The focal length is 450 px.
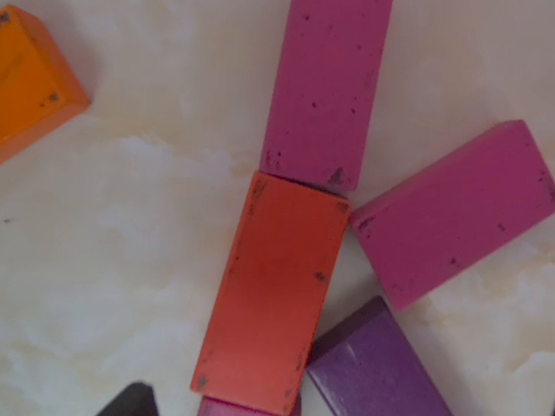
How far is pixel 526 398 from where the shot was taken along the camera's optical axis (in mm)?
149

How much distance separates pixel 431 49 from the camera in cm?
13.6

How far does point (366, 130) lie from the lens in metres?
0.128

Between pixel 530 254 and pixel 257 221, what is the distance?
91 mm

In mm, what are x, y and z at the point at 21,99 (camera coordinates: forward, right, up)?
(130, -67, 28)

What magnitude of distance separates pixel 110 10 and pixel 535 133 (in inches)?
5.50

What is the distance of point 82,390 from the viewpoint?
0.508ft

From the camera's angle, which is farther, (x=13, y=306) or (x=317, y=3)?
(x=13, y=306)

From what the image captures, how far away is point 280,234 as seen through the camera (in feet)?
0.436

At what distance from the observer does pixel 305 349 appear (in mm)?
137

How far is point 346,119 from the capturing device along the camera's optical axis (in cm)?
12.7

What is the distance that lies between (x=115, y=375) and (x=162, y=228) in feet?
0.144

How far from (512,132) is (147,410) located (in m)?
0.115

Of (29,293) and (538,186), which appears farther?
(29,293)

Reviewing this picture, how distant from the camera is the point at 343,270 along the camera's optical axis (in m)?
0.148

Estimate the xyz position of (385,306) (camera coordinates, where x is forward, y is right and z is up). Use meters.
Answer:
(0.137, 0.034, -0.027)

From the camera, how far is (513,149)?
0.125m

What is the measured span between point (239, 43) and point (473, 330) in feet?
0.379

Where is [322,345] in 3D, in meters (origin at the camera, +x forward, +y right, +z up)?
(0.144, 0.015, -0.039)

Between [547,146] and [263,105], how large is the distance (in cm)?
9.5
